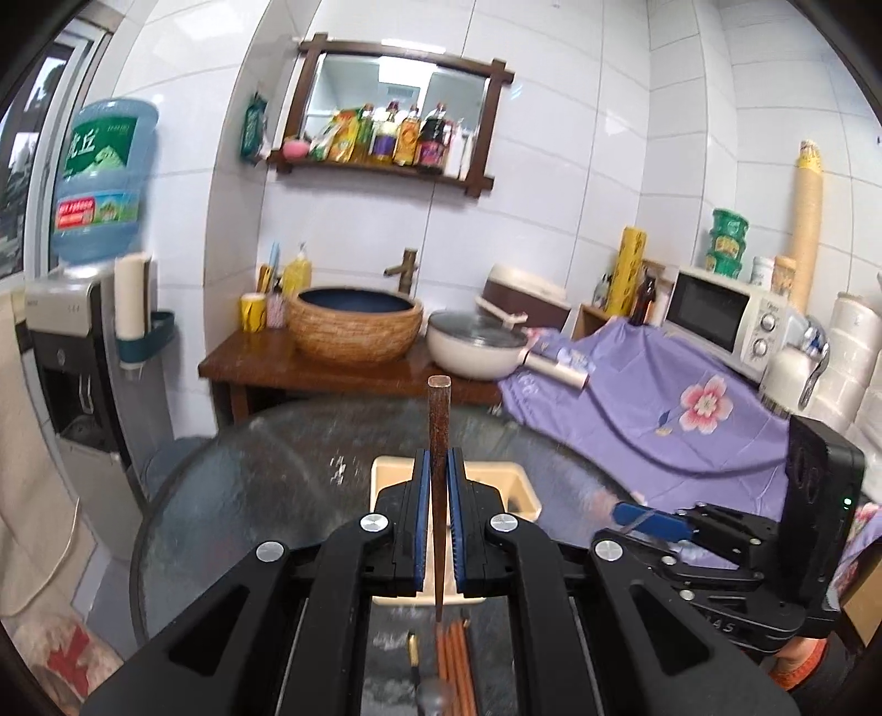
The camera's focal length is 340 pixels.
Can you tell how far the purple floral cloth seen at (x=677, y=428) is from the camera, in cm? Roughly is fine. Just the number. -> 73
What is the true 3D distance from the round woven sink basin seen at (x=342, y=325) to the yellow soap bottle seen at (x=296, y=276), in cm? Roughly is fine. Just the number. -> 41
